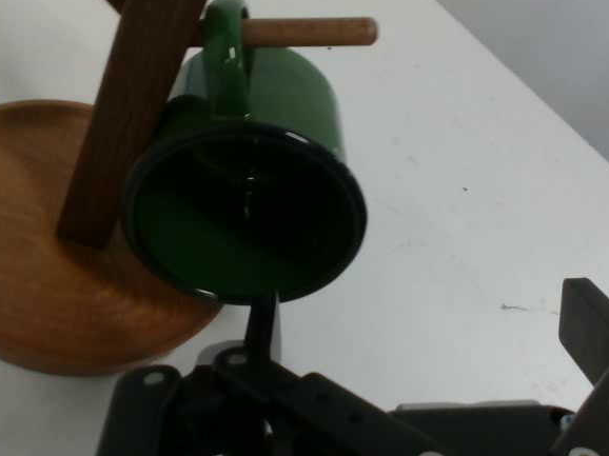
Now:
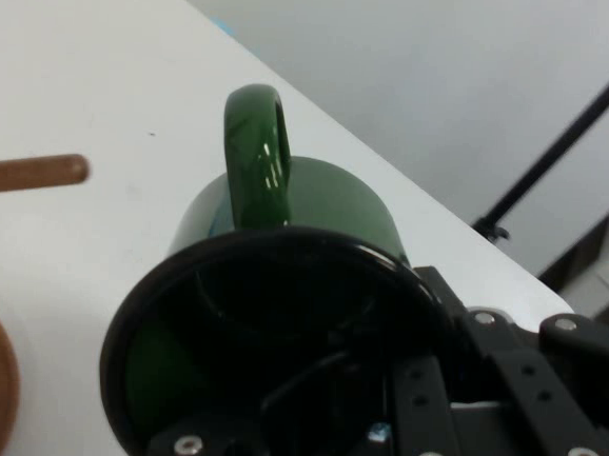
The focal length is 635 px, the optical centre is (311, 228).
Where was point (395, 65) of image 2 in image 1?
[547, 11]
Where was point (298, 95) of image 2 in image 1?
[460, 26]
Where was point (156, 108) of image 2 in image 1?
hidden
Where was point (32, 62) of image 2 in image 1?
out of view
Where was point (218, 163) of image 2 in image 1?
[387, 83]
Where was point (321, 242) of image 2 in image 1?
moved
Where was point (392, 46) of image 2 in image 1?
out of view
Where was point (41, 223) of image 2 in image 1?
hidden
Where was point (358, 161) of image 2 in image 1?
[516, 98]
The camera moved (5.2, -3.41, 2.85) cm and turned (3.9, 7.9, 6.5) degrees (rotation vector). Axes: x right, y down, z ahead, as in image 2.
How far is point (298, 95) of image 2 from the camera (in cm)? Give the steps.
In image 1: (460, 26)
Lens distortion: small
Without the rotation = (460, 26) rotated by (-3.9, -7.9, -6.5) degrees = (348, 66)
Disparity in x = 348 − 298 = 50 px
Pixels from centre = 348 − 311 = 37 px
Depth = (focal length × move right − pixels from centre × move ahead) / disparity = (635 × 5.2 − 37 × 2.85) / 50 = (3302 − 105.45) / 50 = 3196.55 / 50 = 63.9 cm
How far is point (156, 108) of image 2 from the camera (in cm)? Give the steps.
In image 1: hidden, so can't triangulate
Depth by eye ≈ 51.6 cm
